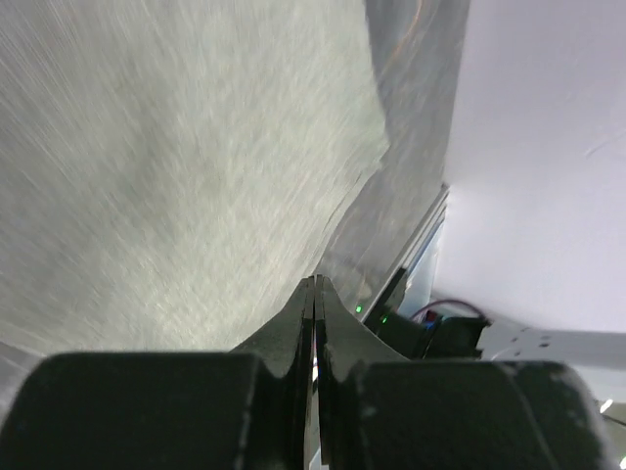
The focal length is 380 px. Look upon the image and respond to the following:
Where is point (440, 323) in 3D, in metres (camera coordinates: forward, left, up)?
(0.475, -0.152, -0.108)

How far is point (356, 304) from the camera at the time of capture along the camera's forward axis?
1.435 feet

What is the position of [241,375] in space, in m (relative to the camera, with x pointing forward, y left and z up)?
(0.034, 0.007, -0.012)

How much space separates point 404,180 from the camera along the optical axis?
17.72 inches

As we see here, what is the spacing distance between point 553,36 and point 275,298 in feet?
1.542

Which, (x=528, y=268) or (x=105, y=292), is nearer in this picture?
(x=105, y=292)

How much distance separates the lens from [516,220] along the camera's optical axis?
0.645 m

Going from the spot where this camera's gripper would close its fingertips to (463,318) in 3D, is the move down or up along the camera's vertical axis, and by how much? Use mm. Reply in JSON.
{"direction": "down", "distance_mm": 82}

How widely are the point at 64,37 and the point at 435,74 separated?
400mm

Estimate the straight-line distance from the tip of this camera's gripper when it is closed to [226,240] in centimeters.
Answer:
7.7

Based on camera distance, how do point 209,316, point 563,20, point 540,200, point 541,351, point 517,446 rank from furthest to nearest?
point 540,200 > point 563,20 > point 541,351 > point 209,316 > point 517,446

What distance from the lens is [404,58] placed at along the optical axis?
34.1 cm

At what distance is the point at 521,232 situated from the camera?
0.652 meters

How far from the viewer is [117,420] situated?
0.031 m

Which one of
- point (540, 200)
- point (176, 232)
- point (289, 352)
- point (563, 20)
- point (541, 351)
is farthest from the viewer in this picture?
point (540, 200)

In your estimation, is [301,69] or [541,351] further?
[541,351]

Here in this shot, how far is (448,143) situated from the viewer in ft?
2.032

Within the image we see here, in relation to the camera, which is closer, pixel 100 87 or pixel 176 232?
pixel 100 87

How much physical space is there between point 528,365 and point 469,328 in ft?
1.512

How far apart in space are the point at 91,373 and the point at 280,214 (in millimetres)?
214

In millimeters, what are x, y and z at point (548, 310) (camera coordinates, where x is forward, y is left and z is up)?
(713, -431, -139)

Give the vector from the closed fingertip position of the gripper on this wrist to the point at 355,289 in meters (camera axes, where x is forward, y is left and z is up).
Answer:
(0.271, -0.042, -0.039)

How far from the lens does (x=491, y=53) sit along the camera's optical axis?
507mm

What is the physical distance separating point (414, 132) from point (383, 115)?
4.06 inches

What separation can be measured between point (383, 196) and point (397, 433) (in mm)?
384

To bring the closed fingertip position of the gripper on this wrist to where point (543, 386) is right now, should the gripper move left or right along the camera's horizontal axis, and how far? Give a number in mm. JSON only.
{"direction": "right", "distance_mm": 21}

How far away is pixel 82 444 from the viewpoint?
30mm
